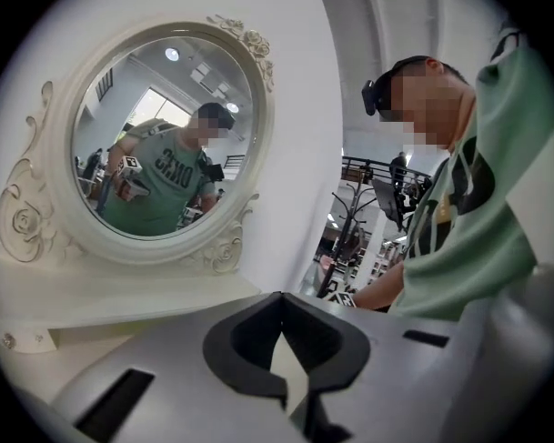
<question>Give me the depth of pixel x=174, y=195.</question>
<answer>It's about 303 mm away.</answer>
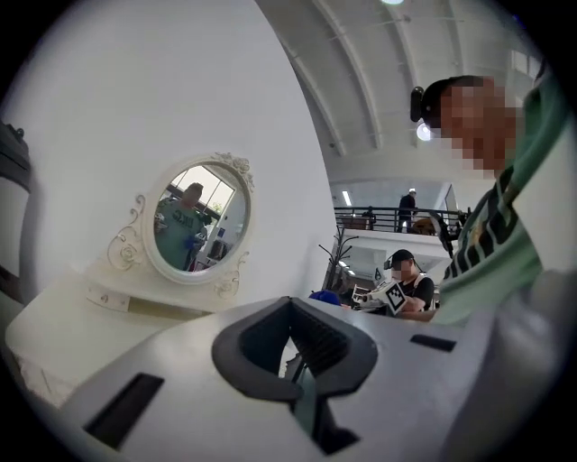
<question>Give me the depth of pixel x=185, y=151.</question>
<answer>It's about 478 mm away.</answer>
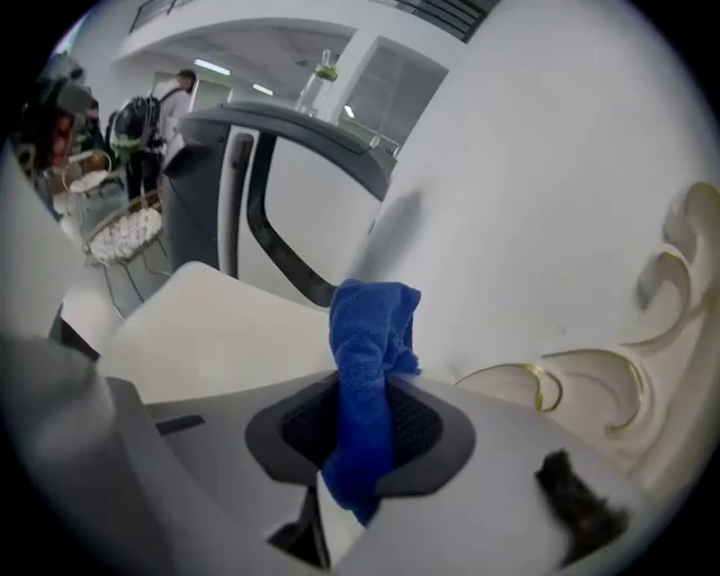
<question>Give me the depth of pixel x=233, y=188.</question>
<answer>It's about 285 mm away.</answer>
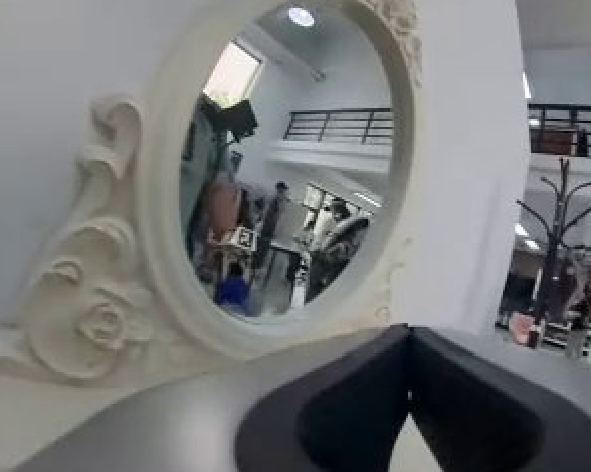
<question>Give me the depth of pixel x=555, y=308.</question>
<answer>It's about 948 mm away.</answer>
